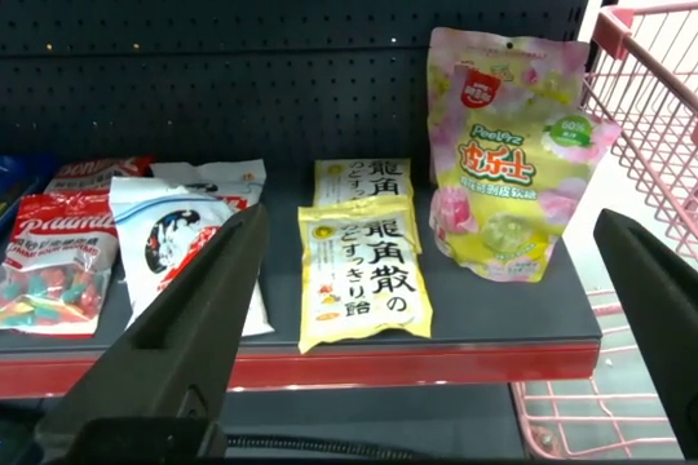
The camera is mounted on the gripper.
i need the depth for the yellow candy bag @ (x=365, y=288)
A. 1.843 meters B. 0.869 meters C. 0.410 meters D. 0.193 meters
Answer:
C.
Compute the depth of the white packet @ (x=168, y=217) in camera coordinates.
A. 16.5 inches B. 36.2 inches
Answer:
A.
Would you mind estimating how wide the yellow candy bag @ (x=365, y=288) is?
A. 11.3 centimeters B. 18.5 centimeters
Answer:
A.
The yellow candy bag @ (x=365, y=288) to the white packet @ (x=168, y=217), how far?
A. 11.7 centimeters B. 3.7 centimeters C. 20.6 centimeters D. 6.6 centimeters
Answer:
C.
